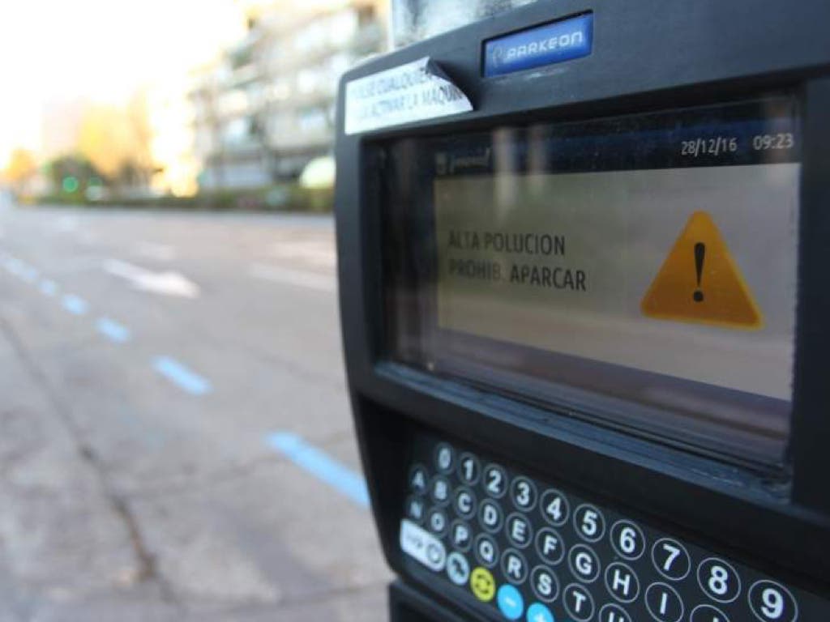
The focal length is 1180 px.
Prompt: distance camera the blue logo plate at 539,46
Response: 0.526 metres

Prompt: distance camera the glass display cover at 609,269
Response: 0.539 metres

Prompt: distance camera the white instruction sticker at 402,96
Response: 0.596 metres

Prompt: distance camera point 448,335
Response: 0.623 metres

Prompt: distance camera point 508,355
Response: 0.595 metres

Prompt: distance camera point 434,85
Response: 0.571 metres

